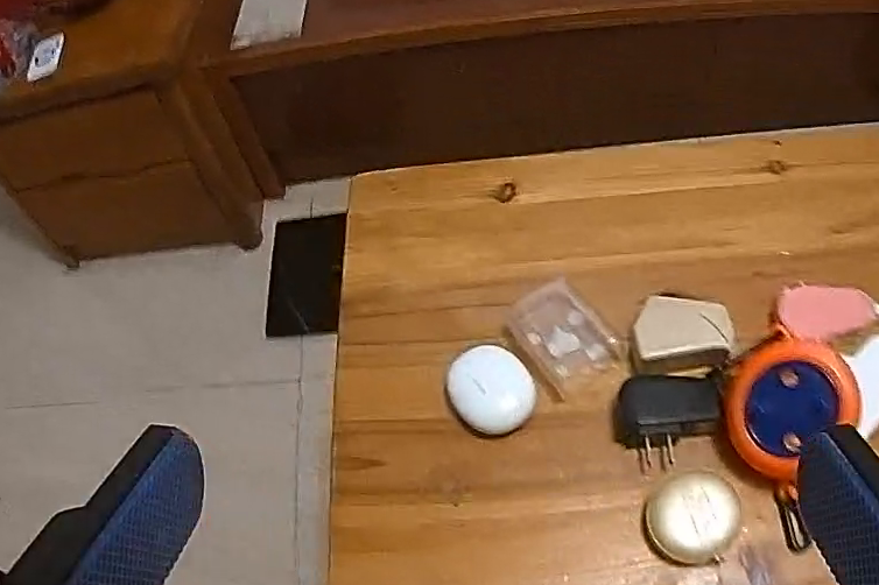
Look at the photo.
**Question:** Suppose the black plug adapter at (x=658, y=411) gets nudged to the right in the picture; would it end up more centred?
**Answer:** no

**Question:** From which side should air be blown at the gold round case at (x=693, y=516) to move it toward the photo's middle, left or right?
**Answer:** right

